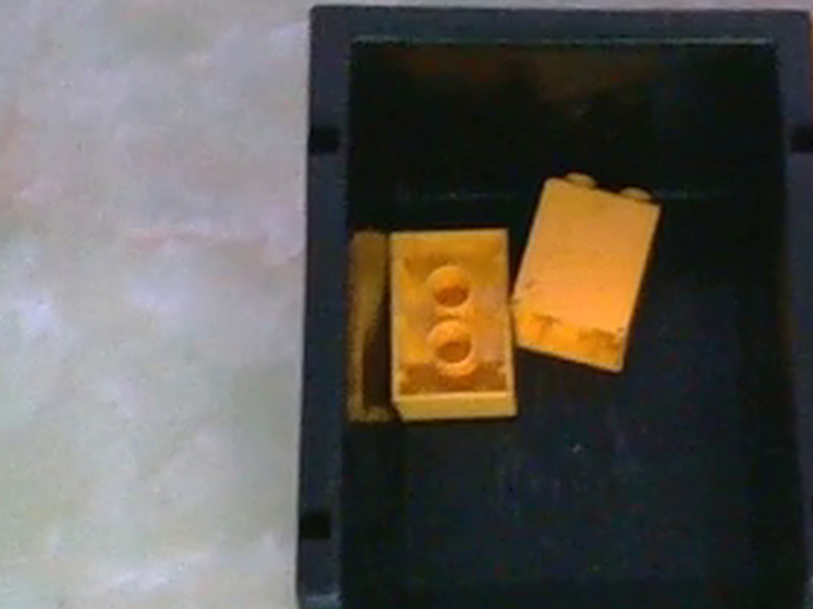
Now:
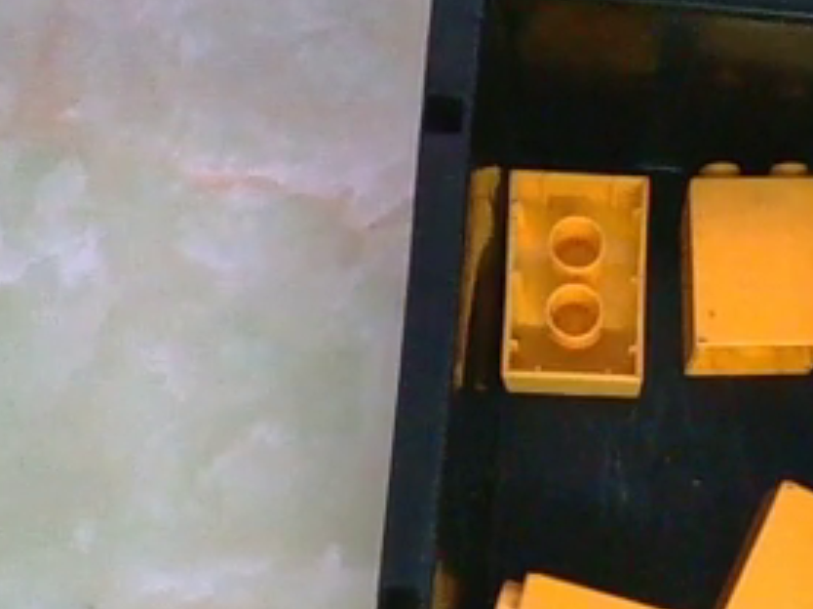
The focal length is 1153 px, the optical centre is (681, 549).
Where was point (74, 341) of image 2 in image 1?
[37, 380]
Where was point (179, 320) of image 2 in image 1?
[126, 355]
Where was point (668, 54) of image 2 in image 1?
[505, 86]
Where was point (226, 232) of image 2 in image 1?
[162, 280]
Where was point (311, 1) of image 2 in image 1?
[222, 88]
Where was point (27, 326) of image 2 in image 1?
out of view
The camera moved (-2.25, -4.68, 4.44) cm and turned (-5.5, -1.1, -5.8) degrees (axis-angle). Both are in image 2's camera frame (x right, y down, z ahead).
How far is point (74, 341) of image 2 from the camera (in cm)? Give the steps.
Match in image 1: (37, 380)
Lens distortion: small
Corrected for the turn = (37, 380) rotated by (5.5, 1.1, 5.8) degrees = (78, 203)
Parallax in y = 203 - 341 = -138 px
Pixels from centre = 203 - 549 = -346 px
Depth = (focal length × move down - pixels from centre × move ahead) / parallax = (1153 × (-4.68) - (-346) × 4.44) / (-138) = (-5396.04 - (-1536.24)) / (-138) = -3859.8 / (-138) = 28.0 cm
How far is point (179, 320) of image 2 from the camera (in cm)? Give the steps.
Match in image 1: (126, 355)
Lens distortion: small
Corrected for the turn = (126, 355) rotated by (5.5, 1.1, 5.8) degrees = (169, 186)
Parallax in y = 186 - 320 = -134 px
Pixels from centre = 186 - 549 = -363 px
Depth = (focal length × move down - pixels from centre × move ahead) / parallax = (1153 × (-4.68) - (-363) × 4.44) / (-134) = (-5396.04 - (-1611.72)) / (-134) = -3784.32 / (-134) = 28.2 cm
